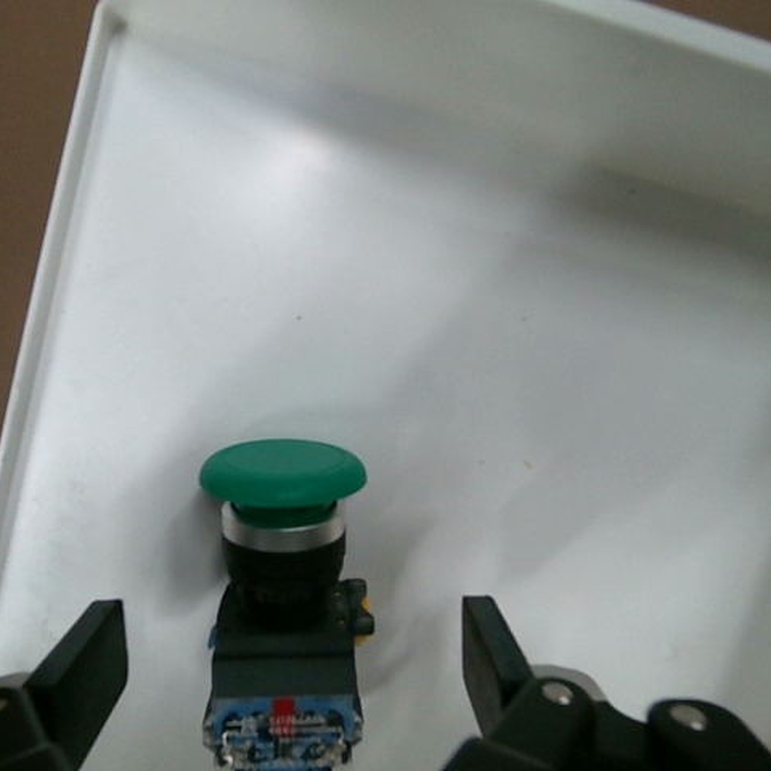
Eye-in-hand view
Query: in the cam frame, jaws up or down toward the half-hidden button @ (283, 546)
Result: up
Query: What depth would a depth sensor at the camera report for the half-hidden button @ (283, 546)?
Result: 139 mm
